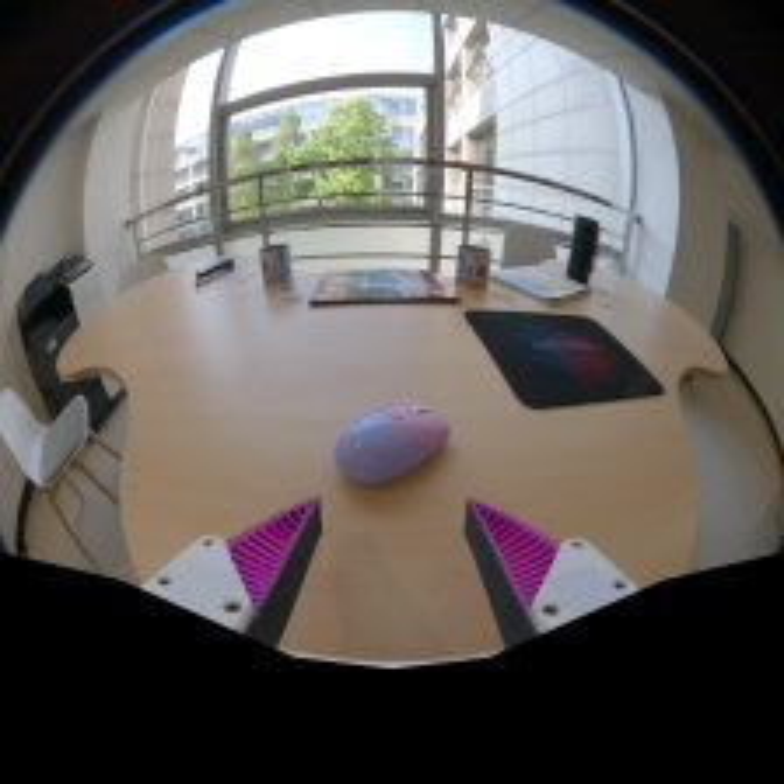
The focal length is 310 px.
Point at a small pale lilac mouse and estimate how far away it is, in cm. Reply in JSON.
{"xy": [390, 439], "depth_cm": 23.0}
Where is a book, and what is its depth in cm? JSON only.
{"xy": [551, 288], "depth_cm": 62.0}
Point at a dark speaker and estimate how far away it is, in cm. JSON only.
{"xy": [586, 232], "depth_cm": 65.3}
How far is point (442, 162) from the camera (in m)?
1.442
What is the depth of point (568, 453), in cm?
25.6
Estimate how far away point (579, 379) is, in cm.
34.9
